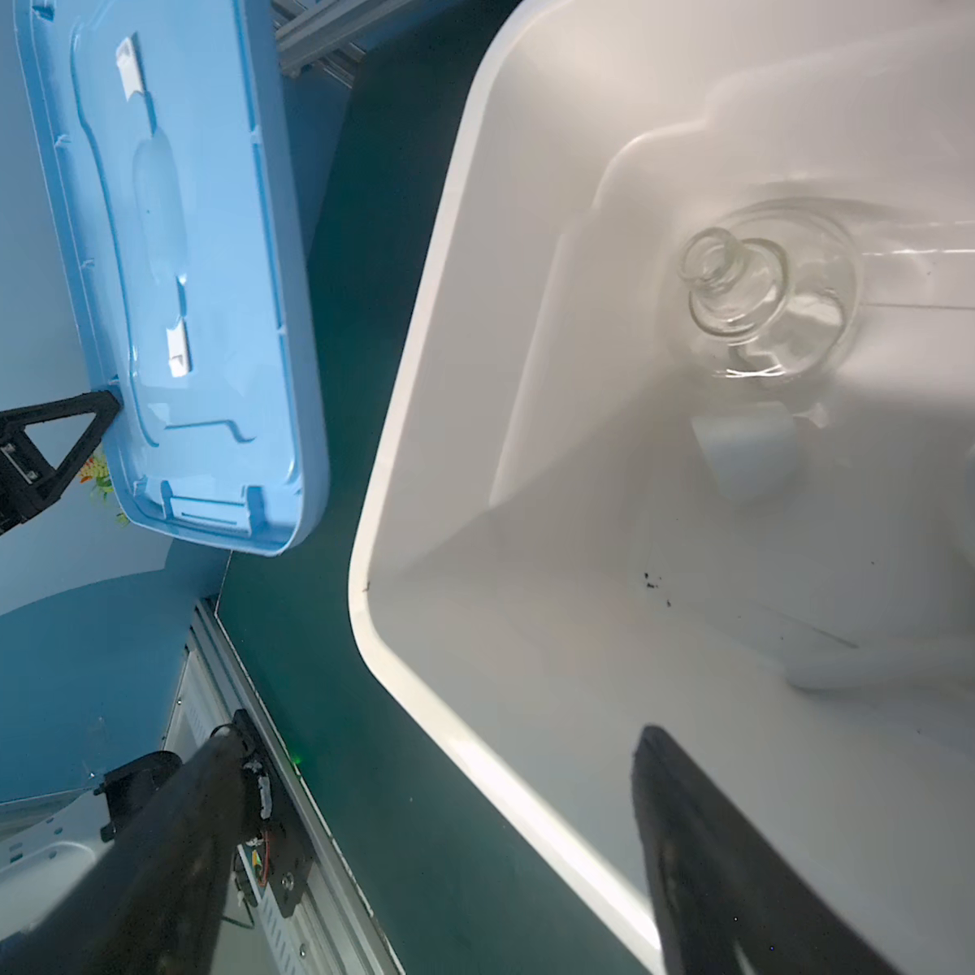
Q1. left or right: gripper position relative to the white bin at pixel x=757, y=93 in the image?
A1. Left.

Q2. Pretend the robot grabs the blue lid at pixel x=156, y=96 and brings it to the white bin at pixel x=757, y=93. Does the gripper carry it left or right in the frame?
A2. Right.

Q3. Which vertical direction in the image should the gripper move in to line up with the white bin at pixel x=757, y=93?
A3. Up.

